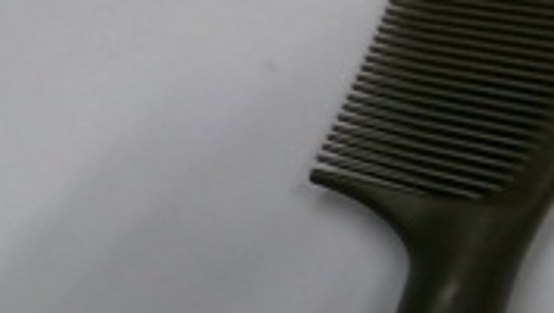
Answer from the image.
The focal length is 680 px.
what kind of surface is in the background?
A plain, pale grey surface

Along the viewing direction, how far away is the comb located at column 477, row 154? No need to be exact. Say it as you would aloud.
one hundred forty-three millimetres

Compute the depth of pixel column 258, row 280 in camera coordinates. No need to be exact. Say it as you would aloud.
one hundred forty-six millimetres

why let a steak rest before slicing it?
Resting helps the meat hold on to its juices when you cut it.

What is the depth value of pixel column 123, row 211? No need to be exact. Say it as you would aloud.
one hundred fifty-eight millimetres

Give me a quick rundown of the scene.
A dark comb with a handle comes in from the right side of the frame, with its teeth pointing left. The rest of the view is a plain light grey surface with soft shadows. The image is a bit blurry and the comb is partly cut off.

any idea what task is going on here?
It's not clear from one frame, but it may be about reaching for or handling the comb.

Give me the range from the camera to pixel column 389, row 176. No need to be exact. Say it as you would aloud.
one hundred forty-six millimetres

